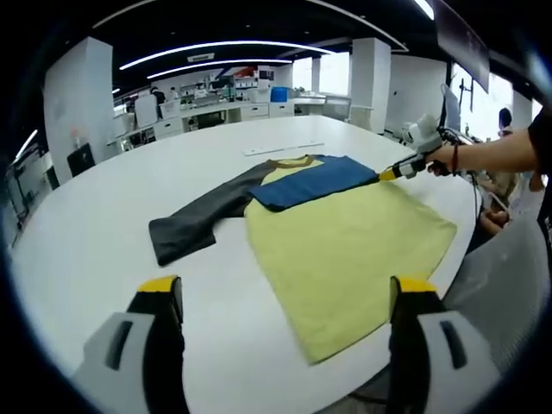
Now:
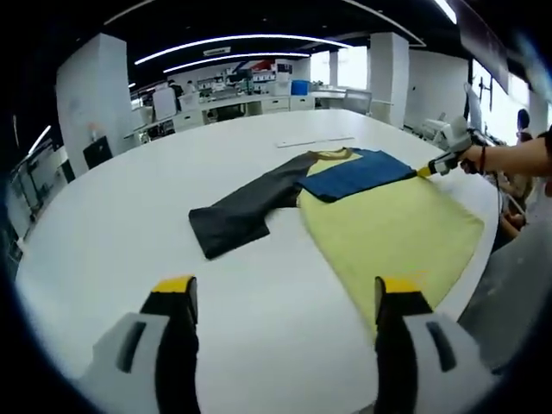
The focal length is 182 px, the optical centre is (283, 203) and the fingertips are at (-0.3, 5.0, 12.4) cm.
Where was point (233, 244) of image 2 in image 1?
[182, 252]
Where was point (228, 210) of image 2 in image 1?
[183, 219]
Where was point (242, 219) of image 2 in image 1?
[193, 229]
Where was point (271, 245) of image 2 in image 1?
[215, 254]
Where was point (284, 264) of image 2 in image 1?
[224, 272]
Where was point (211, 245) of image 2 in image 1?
[163, 253]
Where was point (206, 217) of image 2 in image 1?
[163, 227]
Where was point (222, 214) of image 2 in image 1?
[178, 224]
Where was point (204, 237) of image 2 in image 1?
[159, 246]
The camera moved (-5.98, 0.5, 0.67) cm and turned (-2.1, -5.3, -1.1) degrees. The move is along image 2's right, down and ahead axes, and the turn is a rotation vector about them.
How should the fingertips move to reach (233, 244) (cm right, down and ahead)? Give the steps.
In image 1: (182, 252)
Lens distortion: too large to triangulate
Depth by eye ≈ 24.6 cm
Right of the camera ≈ -7.1 cm
Down from the camera ≈ 5.8 cm
From the fingertips = (right, down, depth) - fingertips = (-7.1, 5.8, 24.6) - (-0.3, 5.0, 12.4) = (-6.8, 0.8, 12.2) cm
Would the fingertips close on that exact spot? no
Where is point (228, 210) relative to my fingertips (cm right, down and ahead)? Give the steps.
In image 1: (183, 219)
Lens distortion: too large to triangulate
Depth by eye ≈ 29.0 cm
Right of the camera ≈ -9.2 cm
Down from the camera ≈ 1.1 cm
From the fingertips = (right, down, depth) - fingertips = (-9.2, 1.1, 29.0) - (-0.3, 5.0, 12.4) = (-8.9, -3.9, 16.6) cm
Would the fingertips close on that exact spot? no
